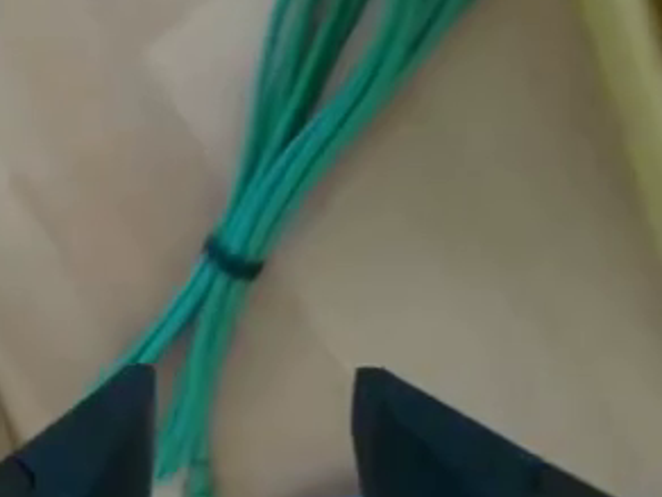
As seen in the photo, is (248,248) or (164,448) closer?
(248,248)

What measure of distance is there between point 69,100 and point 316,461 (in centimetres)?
11.0

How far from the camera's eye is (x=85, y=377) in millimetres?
192

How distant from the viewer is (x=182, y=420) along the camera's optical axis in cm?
18.5

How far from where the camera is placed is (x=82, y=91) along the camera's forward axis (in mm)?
172

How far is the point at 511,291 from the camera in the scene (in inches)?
6.73

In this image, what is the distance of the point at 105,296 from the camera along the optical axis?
0.606ft

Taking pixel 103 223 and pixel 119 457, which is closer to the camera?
pixel 119 457

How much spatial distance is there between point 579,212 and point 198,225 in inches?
3.28

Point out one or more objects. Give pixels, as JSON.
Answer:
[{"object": "green cable", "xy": [325, 107]}]

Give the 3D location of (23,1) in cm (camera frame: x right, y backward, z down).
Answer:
(-7.4, -16.8, -6.0)

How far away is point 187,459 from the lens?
0.189 metres

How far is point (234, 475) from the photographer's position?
0.192 metres

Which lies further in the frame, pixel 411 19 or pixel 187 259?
pixel 187 259

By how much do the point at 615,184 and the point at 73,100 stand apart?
12.2cm

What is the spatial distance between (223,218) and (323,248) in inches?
0.95

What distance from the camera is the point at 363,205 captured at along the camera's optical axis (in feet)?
0.559

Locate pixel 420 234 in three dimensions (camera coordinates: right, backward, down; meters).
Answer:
(0.019, -0.170, -0.003)
